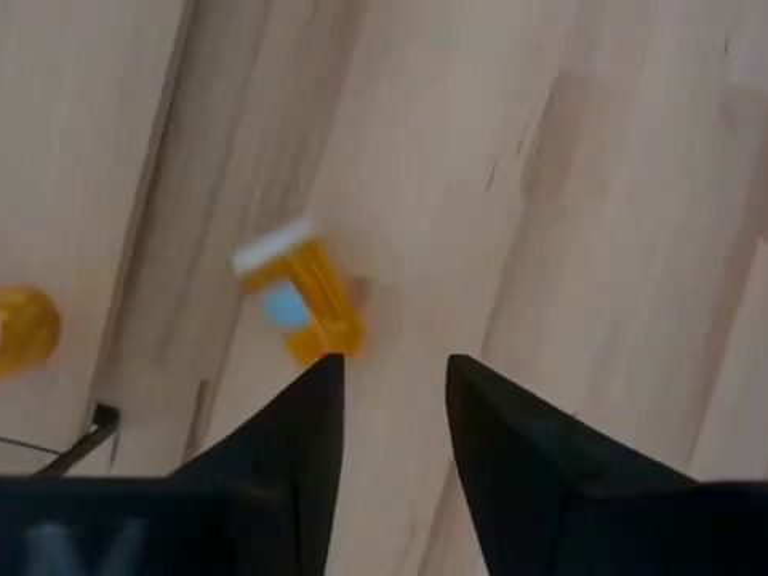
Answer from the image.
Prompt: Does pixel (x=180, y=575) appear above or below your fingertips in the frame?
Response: Below.

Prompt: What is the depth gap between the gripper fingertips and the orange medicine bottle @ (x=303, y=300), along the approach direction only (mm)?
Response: 165mm.

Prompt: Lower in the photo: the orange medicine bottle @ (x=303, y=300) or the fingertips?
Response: The fingertips.

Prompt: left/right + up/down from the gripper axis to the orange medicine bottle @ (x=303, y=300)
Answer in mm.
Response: Left: 40mm / down: 43mm.

